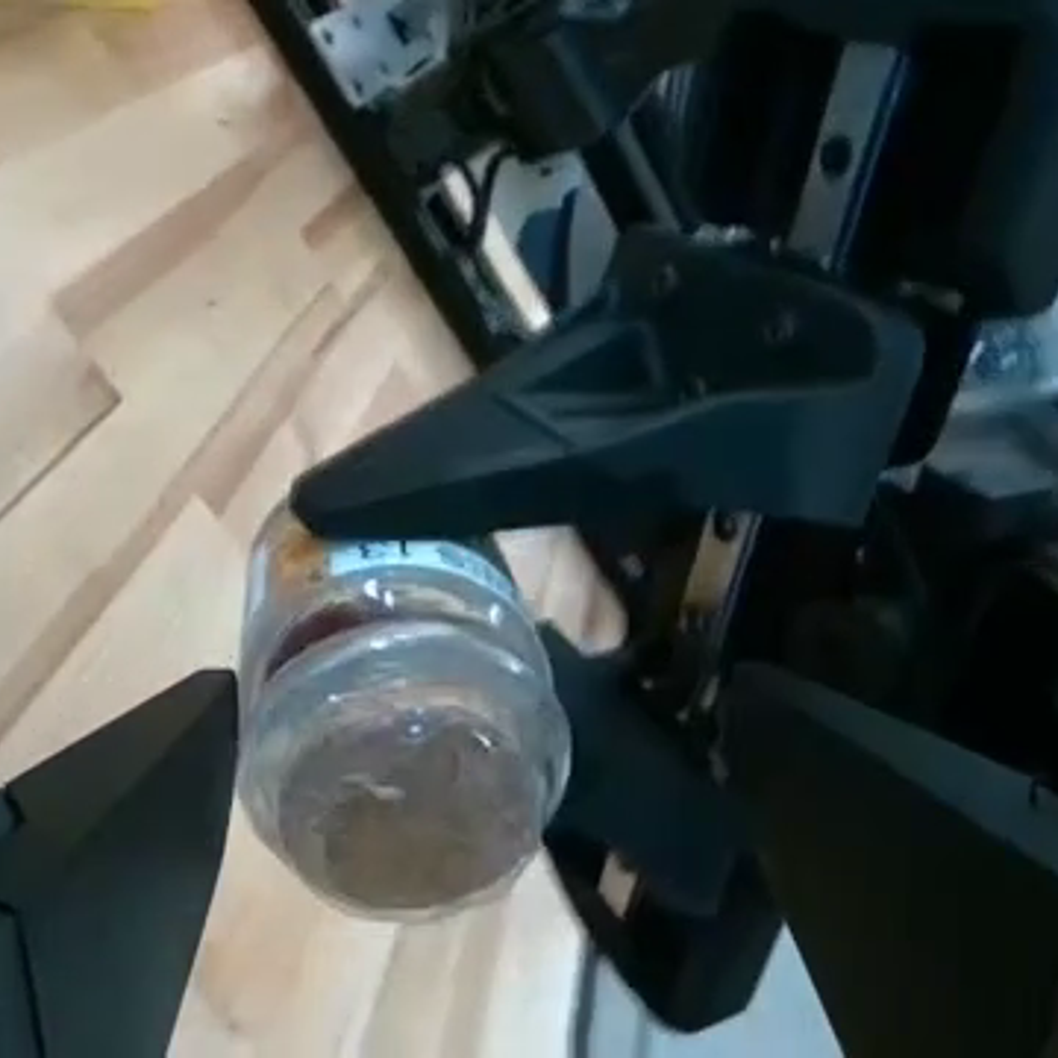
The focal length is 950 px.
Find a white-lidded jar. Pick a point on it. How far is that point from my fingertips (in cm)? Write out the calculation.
Where the fingertips would meet: at (490, 704), depth ≈ 11.0 cm
White-lidded jar: at (404, 765), depth ≈ 10.5 cm
Ahead = object depth − fingertip depth = 10.5 − 11.0 = -0.5 cm
Right of the fingertips ≈ -1.0 cm
Down from the fingertips ≈ 0.6 cm
Distance = √(ahead² + right² + down²) = √((-0.5)² + (-1.0)² + 0.6²) = 1.3 cm
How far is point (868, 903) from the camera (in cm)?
8.0
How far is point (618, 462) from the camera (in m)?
0.13
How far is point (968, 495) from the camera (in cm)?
15.2
